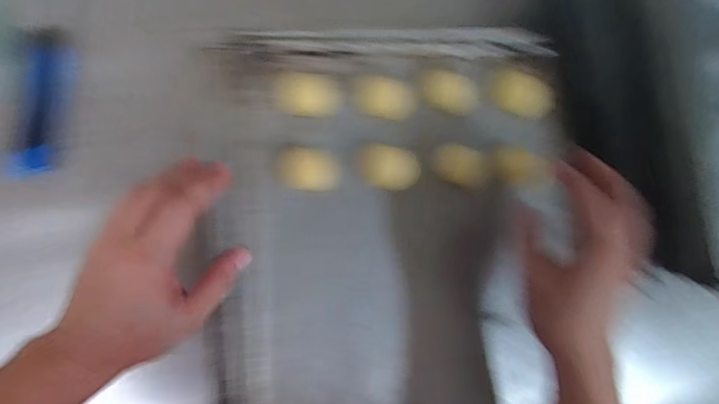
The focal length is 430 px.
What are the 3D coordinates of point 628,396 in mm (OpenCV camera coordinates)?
(1065, 769, 1691)

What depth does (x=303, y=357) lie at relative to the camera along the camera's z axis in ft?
1.29

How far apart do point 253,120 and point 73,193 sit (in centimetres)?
21.8

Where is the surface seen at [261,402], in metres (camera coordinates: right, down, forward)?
(-0.086, 0.177, 0.376)

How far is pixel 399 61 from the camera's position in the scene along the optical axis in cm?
42.5

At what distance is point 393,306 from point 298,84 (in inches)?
9.01

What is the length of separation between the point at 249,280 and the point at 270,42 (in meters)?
0.23

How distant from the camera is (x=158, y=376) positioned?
0.59m

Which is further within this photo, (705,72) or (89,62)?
(89,62)

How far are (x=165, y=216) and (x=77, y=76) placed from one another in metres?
0.28

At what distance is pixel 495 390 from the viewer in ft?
1.37

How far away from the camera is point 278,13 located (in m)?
0.54

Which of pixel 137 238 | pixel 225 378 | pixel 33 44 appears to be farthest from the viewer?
pixel 33 44

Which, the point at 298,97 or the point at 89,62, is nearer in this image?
the point at 298,97

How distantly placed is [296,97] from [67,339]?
0.26 metres

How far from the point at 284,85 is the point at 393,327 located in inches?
9.87

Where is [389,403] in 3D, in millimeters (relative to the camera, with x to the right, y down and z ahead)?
(27, 183, 387)

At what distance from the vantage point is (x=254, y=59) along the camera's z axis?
41.3cm

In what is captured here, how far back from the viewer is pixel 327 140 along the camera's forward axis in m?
0.40

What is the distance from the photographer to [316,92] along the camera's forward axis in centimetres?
40.6

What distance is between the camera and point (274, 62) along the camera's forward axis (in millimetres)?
412

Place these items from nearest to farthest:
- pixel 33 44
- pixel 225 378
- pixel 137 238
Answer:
pixel 137 238 < pixel 225 378 < pixel 33 44

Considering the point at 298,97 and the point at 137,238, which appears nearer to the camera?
the point at 137,238
